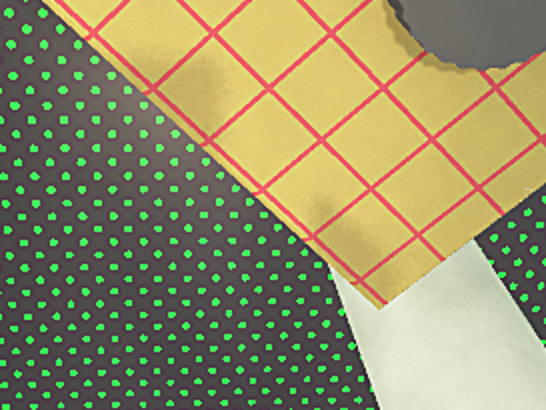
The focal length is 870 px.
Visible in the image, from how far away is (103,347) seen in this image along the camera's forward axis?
4.416ft

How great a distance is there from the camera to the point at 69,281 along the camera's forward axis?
1.278 metres

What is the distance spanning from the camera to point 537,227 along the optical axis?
1.344 meters

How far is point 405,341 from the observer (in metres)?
0.461

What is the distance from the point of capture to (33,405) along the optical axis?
1384 mm

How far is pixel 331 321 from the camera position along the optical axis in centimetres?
138.0
